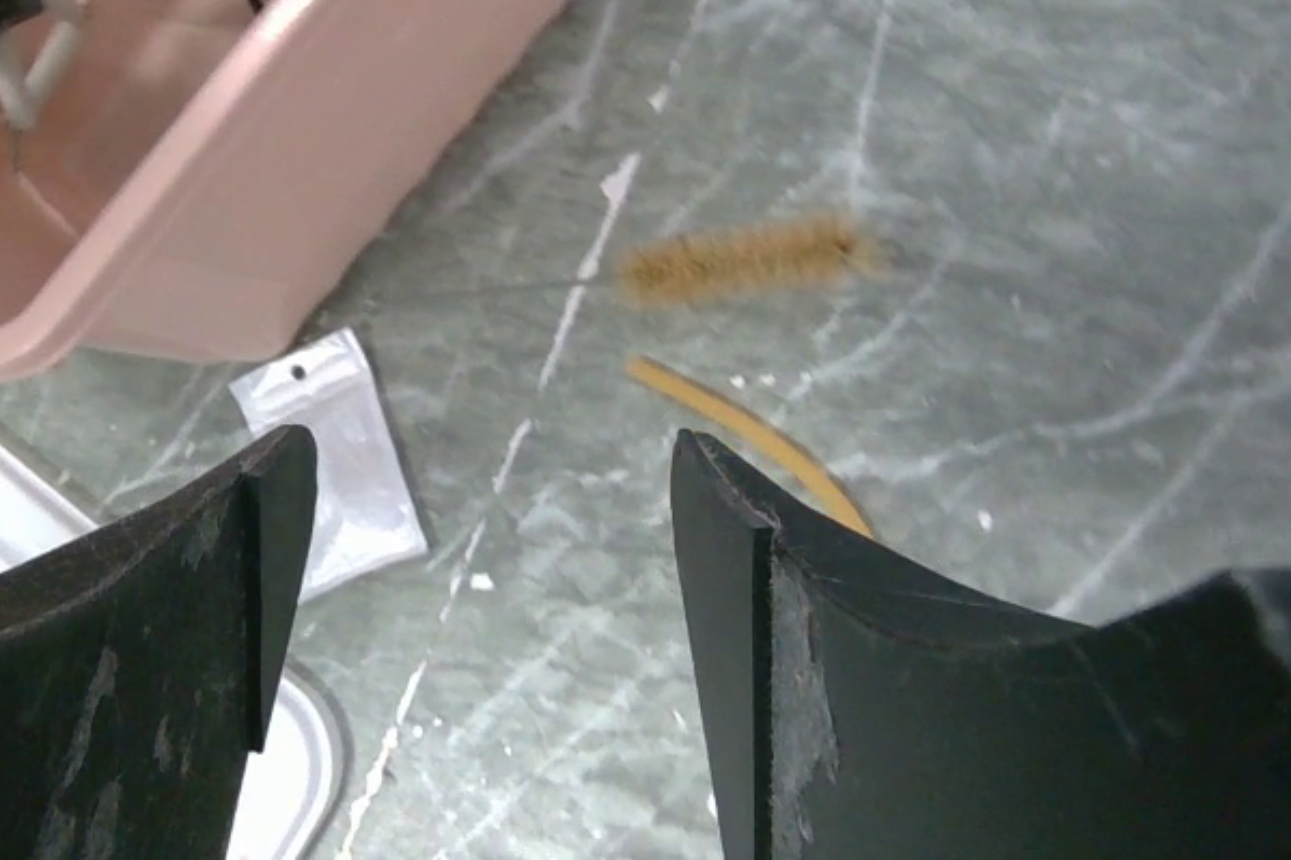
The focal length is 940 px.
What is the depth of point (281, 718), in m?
0.354
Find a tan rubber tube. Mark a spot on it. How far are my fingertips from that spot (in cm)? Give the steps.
Where the fingertips would meet: pixel (491, 456), depth: about 14.9 cm
Tan rubber tube: pixel (673, 384), depth: about 34.4 cm
Forward = object depth - fingertip depth = 34.4 - 14.9 = 19.5 cm
Right of the fingertips: about 5.9 cm
Down from the fingertips: about -0.2 cm
Straight-line distance = sqrt(forward^2 + right^2 + down^2) = sqrt(19.5^2 + 5.9^2 + (-0.2)^2) = 20.4 cm
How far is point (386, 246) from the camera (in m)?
0.395
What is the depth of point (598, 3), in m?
0.388
